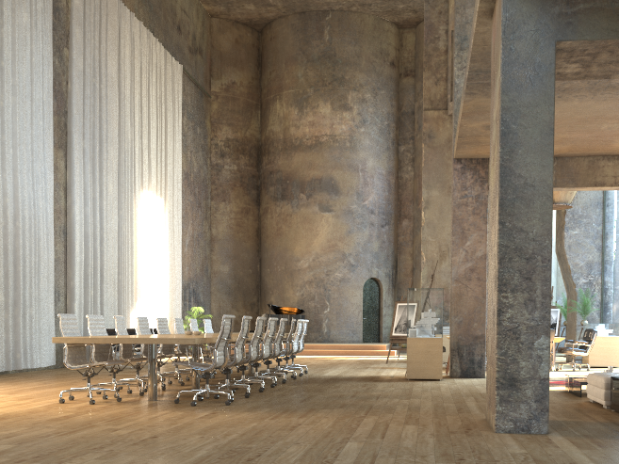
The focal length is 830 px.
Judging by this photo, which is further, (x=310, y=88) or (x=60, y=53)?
(x=310, y=88)

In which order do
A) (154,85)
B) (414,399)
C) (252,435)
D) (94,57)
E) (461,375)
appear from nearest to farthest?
(252,435)
(414,399)
(461,375)
(94,57)
(154,85)

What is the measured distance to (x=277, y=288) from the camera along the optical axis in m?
29.2

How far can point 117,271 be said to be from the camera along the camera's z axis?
20035 millimetres

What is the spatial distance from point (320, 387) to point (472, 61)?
5.07 m

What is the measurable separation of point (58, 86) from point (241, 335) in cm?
973

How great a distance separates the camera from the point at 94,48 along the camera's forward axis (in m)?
19.3

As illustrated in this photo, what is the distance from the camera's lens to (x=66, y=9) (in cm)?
1839

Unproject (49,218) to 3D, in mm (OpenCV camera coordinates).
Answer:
(-5089, -230, 16611)

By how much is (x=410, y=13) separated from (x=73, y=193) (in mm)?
15856

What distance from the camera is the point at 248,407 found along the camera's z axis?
353 inches

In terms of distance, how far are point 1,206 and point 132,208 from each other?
647 cm

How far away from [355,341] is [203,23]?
38.8 feet

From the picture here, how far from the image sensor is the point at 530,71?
23.4 ft

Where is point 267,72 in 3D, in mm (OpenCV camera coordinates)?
(-1484, -5531, 30625)

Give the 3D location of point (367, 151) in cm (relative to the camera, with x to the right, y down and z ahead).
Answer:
(202, -273, 2923)

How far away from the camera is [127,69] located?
2138cm

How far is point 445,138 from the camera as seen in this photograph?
21.9 metres

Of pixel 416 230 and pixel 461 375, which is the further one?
pixel 416 230

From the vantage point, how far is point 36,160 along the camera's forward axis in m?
16.3

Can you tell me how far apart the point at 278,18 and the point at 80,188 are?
46.6ft

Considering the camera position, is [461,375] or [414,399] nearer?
[414,399]

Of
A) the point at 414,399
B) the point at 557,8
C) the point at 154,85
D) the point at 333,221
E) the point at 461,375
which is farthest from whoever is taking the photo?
the point at 333,221
